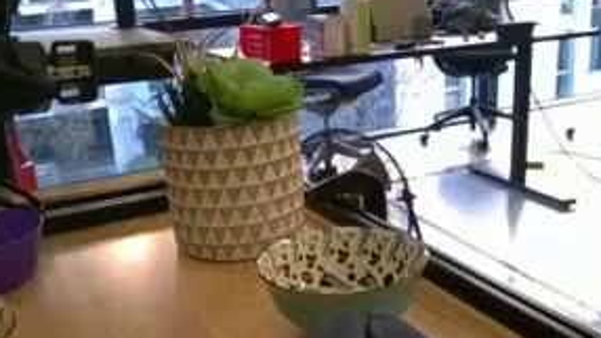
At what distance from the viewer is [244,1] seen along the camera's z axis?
3.81 m

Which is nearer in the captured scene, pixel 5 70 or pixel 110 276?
pixel 5 70

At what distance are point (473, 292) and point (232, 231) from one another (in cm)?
22.5

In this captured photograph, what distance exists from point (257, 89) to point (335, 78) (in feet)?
8.61

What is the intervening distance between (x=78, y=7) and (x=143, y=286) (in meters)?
3.10

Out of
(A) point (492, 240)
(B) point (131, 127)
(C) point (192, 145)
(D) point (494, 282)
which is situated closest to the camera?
(D) point (494, 282)

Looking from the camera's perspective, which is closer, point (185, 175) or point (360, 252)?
point (360, 252)

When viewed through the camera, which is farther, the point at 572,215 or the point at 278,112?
the point at 572,215

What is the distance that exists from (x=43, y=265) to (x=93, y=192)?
18.3cm

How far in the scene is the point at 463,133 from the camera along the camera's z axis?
14.520 feet

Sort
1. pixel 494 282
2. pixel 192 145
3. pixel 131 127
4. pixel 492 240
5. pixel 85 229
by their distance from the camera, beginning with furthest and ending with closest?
pixel 131 127 → pixel 492 240 → pixel 85 229 → pixel 192 145 → pixel 494 282

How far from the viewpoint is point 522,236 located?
2903 millimetres

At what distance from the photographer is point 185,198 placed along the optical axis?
0.63 meters

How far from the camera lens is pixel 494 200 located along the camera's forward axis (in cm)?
335.1

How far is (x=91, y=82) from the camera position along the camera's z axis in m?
0.62

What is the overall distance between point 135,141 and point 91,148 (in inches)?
8.59

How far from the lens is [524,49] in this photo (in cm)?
328.5

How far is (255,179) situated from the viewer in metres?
0.62

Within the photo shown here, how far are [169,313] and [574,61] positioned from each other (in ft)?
16.26

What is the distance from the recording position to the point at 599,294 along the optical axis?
2.36m

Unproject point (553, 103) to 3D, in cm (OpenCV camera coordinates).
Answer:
(182.1, -46.2, 493.0)

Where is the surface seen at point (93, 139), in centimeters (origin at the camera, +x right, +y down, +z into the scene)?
(-101.9, -14.0, 336.7)

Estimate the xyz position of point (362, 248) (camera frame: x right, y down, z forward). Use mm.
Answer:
(49, 64, 534)
